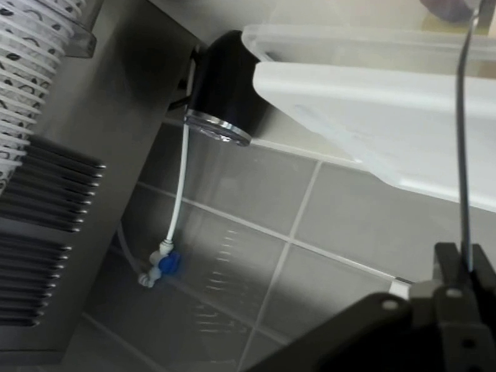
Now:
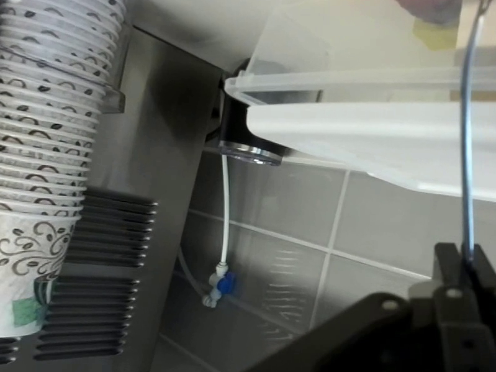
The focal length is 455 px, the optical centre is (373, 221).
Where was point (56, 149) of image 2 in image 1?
[8, 82]
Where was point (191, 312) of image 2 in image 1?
[123, 291]
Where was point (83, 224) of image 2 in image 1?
[18, 175]
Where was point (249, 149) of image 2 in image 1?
[220, 122]
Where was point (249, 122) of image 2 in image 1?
[257, 79]
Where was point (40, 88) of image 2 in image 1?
[1, 11]
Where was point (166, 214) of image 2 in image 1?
[112, 180]
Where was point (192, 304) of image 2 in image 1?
[126, 283]
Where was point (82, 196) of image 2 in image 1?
[27, 140]
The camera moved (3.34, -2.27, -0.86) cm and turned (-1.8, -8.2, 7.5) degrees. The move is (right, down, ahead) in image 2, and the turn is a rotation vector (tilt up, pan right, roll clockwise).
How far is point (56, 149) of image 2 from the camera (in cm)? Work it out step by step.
In image 1: (8, 82)
Lens distortion: small
With the camera's turn undone = (8, 82) rotated by (1.8, 8.2, -7.5) degrees = (88, 121)
Shift in x = 88 - 56 = 32 px
Pixels from centre = 88 - 373 = -285 px
Depth = (focal length * move right - pixels from centre * move ahead) / shift = (455 * 3.34 - (-285) * (-0.86)) / 32 = (1519.7 - 245.1) / 32 = 1274.6 / 32 = 39.8 cm
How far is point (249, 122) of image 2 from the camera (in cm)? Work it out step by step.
In image 1: (257, 79)
Lens distortion: small
With the camera's turn undone = (257, 79) rotated by (1.8, 8.2, -7.5) degrees = (305, 79)
Shift in x = 305 - 249 = 56 px
Pixels from centre = 305 - 373 = -68 px
Depth = (focal length * move right - pixels from centre * move ahead) / shift = (455 * 3.34 - (-68) * (-0.86)) / 56 = (1519.7 - 58.48) / 56 = 1461.22 / 56 = 26.1 cm
